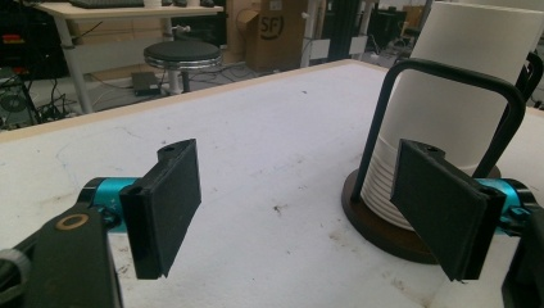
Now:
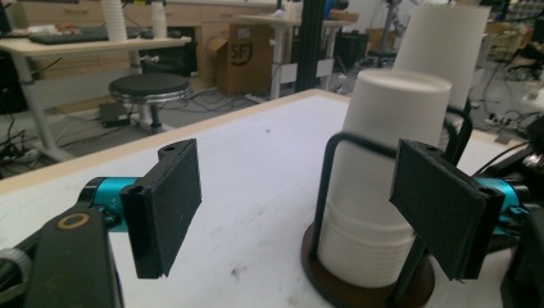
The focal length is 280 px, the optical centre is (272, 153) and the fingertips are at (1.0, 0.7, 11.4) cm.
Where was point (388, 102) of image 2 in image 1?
[469, 25]
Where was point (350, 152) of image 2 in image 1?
[414, 81]
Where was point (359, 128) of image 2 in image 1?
[429, 55]
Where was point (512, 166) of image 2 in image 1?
out of view
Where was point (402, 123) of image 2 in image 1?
[482, 50]
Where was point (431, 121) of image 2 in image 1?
[517, 53]
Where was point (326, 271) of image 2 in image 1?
[370, 212]
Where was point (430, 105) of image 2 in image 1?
[519, 32]
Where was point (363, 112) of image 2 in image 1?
[438, 37]
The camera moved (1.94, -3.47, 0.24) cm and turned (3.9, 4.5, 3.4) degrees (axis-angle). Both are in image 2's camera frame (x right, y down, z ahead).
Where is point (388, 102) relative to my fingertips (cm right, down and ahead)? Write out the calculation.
In image 1: (469, 25)
Lens distortion: small
Corrected for the turn = (469, 25) rotated by (-3.9, -4.5, -3.4) degrees = (426, 43)
Shift in y = 43 - 102 = -59 px
Pixels from centre = 43 - 153 = -110 px
Depth = (focal length · move down - pixels from centre · move ahead) / shift = (280 · (-3.47) - (-110) · 0.24) / (-59) = (-971.6 - (-26.4)) / (-59) = -945.2 / (-59) = 16.0 cm
Right of the camera = (x - centre x) · depth / focal length = (388 - 272) · 16.0 / 280 = 6.6 cm
Down from the camera = (y - centre y) · depth / focal length = (102 - 153) · 16.0 / 280 = -2.9 cm
Offset = (right, down, depth) - fingertips = (6.6, -2.9, 16.0) - (1.0, 0.7, 11.4) = (5.6, -3.6, 4.6) cm
Between the fingers? no
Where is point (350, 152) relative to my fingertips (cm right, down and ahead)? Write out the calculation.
In image 1: (414, 81)
Lens distortion: small
Corrected for the turn = (414, 81) rotated by (-3.9, -4.5, -3.4) degrees = (382, 96)
Shift in y = 96 - 152 = -56 px
Pixels from centre = 96 - 153 = -57 px
Depth = (focal length · move down - pixels from centre · move ahead) / shift = (280 · (-3.47) - (-57) · 0.24) / (-56) = (-971.6 - (-13.68)) / (-56) = -957.92 / (-56) = 17.1 cm
Right of the camera = (x - centre x) · depth / focal length = (350 - 272) · 17.1 / 280 = 4.8 cm
Down from the camera = (y - centre y) · depth / focal length = (152 - 153) · 17.1 / 280 = -0.1 cm
Offset = (right, down, depth) - fingertips = (4.8, -0.1, 17.1) - (1.0, 0.7, 11.4) = (3.8, -0.8, 5.7) cm
Between the fingers? no
